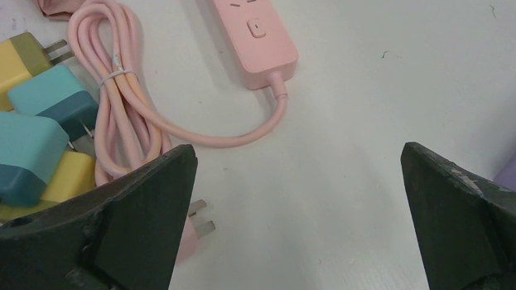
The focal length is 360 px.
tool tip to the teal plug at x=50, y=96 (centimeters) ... 18.5
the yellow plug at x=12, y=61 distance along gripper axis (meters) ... 0.098
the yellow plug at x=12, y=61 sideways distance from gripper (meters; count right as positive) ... -0.196
